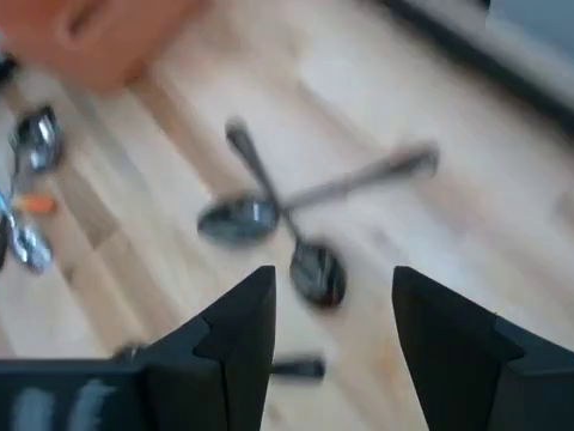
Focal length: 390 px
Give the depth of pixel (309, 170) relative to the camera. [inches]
It's roughly 13.2 in from the lens.
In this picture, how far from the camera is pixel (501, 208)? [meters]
0.278 m, roughly.
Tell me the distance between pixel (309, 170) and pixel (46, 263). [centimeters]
Approximately 29.5 cm.
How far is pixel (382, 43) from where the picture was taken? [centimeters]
Estimated at 34.2 cm.
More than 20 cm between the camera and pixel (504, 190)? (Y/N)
Y
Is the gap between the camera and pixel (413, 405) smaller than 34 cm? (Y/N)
Y
